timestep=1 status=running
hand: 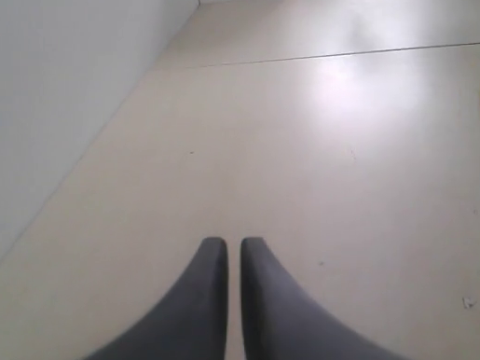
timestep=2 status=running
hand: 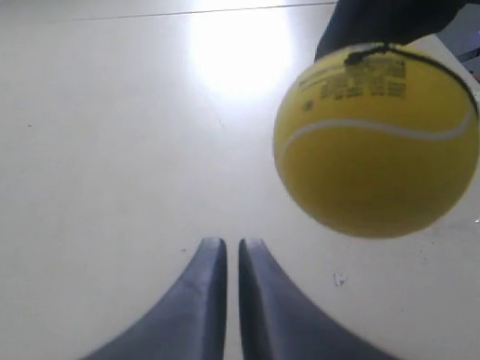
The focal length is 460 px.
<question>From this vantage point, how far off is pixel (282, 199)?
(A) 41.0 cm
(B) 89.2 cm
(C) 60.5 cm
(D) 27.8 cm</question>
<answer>A</answer>
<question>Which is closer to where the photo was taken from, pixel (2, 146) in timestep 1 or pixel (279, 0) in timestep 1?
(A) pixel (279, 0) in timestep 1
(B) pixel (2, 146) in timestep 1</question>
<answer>B</answer>
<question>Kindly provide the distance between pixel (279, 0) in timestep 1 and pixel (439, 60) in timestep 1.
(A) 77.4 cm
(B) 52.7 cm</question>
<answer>B</answer>
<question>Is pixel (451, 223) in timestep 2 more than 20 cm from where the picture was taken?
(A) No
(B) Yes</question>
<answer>B</answer>
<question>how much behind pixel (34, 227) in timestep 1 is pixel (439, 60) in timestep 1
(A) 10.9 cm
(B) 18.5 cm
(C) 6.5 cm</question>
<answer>B</answer>
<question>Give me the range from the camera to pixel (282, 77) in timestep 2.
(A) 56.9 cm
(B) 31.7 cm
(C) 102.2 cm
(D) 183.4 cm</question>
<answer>A</answer>
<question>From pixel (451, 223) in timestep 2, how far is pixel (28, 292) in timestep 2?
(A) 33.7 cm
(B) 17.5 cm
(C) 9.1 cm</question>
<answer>A</answer>
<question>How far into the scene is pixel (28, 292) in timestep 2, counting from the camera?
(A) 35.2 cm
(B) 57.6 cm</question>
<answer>A</answer>
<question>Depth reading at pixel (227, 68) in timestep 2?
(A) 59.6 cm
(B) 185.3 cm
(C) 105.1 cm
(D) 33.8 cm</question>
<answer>A</answer>
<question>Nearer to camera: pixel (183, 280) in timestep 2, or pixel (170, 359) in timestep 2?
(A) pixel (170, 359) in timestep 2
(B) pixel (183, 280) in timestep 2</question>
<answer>A</answer>
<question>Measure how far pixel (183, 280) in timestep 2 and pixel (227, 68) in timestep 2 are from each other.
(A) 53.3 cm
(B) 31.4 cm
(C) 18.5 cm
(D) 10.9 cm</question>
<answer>A</answer>
